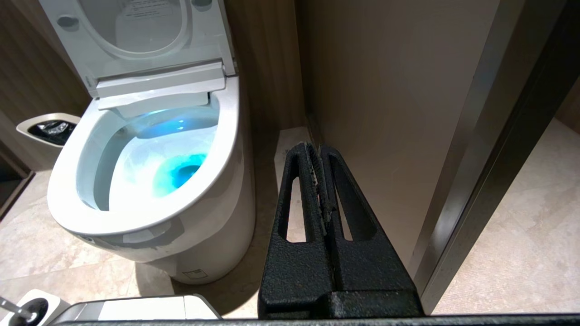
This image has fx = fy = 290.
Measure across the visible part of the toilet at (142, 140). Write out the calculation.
Actual size ~ 38.8 cm
Opposite edges: (65, 143), (243, 137)
Size in pixels = sqrt((243 - 65)**2 + (143 - 137)**2) = 178 px
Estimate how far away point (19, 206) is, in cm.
110.0
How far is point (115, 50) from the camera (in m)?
0.68
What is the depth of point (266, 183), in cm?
105.6
